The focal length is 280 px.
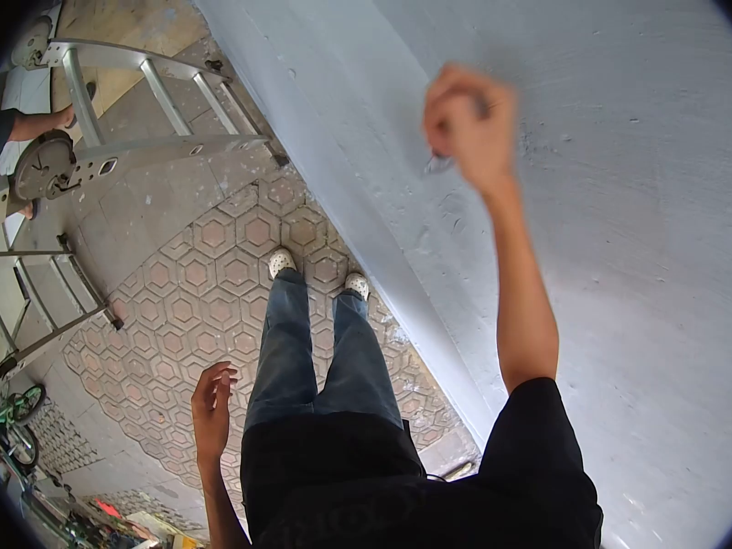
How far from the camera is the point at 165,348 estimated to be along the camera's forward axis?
111.3 cm

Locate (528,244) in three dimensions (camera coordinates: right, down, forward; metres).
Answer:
(0.155, -0.029, 0.237)

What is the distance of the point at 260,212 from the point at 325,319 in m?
0.563

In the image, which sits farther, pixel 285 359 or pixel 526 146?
pixel 285 359

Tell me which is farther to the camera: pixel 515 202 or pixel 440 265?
pixel 440 265

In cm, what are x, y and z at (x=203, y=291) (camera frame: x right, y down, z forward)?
(-72.8, 7.5, 110.8)

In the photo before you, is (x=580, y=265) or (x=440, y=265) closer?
(x=580, y=265)

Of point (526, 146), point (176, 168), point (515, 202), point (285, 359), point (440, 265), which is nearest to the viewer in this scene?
point (515, 202)

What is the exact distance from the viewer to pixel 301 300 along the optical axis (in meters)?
1.006

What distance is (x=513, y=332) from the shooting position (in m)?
0.269

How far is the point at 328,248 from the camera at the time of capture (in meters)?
1.209

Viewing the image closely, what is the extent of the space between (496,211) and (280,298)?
0.911 m

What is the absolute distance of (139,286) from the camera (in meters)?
1.018

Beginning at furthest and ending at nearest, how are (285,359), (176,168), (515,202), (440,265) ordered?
(176,168) > (285,359) > (440,265) > (515,202)

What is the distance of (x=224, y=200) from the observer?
1037 millimetres

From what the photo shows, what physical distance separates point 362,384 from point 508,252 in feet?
1.558

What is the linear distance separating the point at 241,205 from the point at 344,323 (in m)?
0.645

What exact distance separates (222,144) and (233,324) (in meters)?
0.822

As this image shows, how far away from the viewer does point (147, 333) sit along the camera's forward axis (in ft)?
3.533

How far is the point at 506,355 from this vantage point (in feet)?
0.953

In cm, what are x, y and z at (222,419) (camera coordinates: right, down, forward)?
(-19.9, 19.7, 31.2)

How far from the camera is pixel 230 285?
3.760 ft

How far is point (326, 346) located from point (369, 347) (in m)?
0.634
